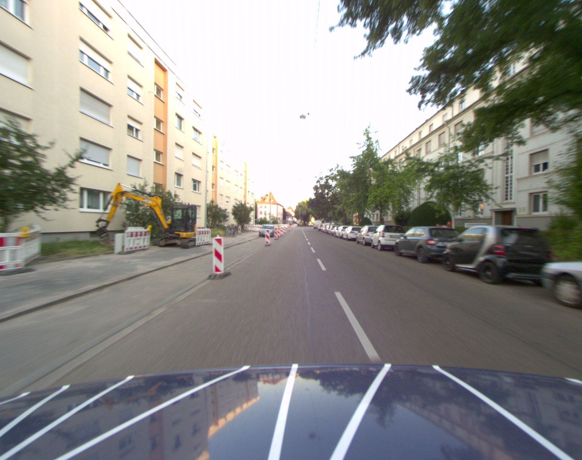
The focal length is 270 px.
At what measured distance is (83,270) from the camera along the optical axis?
9.12 meters

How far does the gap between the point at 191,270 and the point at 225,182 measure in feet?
127

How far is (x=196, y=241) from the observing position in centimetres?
1702

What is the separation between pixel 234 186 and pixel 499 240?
4859 cm

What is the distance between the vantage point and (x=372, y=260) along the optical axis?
11949 mm

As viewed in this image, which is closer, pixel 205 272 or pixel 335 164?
pixel 205 272

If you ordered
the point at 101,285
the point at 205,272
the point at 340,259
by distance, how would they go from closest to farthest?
the point at 101,285 → the point at 205,272 → the point at 340,259

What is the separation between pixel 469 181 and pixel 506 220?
11.2m

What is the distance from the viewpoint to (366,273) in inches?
348

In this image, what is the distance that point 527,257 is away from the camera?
651 cm

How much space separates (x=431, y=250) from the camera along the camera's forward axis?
1019 centimetres

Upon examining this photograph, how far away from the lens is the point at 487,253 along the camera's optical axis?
7057mm

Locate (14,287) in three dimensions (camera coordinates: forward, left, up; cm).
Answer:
(676, 668, -137)

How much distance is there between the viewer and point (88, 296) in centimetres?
616

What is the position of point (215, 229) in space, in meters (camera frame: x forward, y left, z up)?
(31.35, 8.56, 0.09)

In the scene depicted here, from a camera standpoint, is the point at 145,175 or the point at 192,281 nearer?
the point at 192,281

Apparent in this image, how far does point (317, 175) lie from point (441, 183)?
4054 centimetres

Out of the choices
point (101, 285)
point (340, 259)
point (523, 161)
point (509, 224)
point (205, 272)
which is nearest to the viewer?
point (101, 285)

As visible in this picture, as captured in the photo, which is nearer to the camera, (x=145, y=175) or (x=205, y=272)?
(x=205, y=272)

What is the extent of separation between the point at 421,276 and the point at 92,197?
61.0ft

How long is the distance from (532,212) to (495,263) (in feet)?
64.2

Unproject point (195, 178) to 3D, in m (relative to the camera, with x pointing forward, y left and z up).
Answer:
(29.55, 10.22, 5.50)

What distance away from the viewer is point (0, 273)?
285 inches
